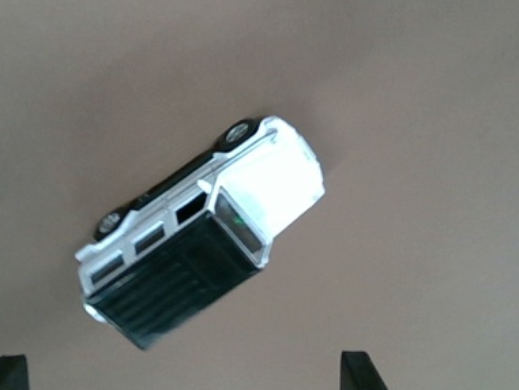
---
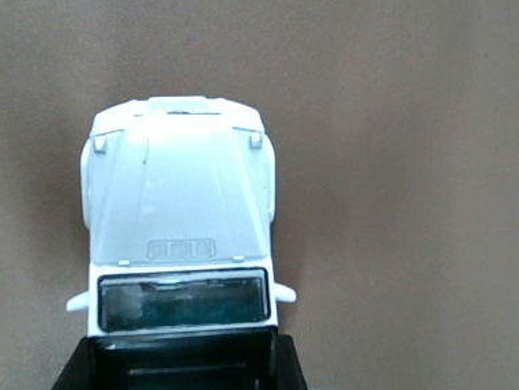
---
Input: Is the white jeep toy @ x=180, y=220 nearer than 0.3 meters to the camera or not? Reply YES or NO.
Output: YES
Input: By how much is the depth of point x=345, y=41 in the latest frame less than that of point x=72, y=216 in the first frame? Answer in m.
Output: 0.108 meters
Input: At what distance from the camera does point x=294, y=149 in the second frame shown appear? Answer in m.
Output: about 0.163 meters
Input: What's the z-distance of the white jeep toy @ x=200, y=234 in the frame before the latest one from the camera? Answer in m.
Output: about 0.235 meters
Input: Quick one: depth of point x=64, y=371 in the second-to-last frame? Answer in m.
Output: about 0.310 meters
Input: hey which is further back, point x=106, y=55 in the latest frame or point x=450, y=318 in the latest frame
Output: point x=450, y=318 in the latest frame
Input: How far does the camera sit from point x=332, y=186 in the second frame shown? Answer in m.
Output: about 0.168 meters
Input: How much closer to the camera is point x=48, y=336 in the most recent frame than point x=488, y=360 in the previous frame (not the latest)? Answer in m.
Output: 0.231 meters
